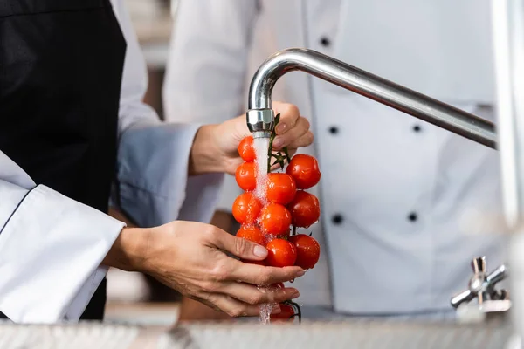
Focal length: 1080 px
the bunch of tomatoes at 279,213 tip-to-tip length (centimetres) = 18
the bunch of tomatoes at 279,213 est. width (centimetres) = 8
the curved faucet spout at 360,87 width (real) (centimetres) = 2
camera-to-cherry tomato at 304,209 distance (centimetres) = 111
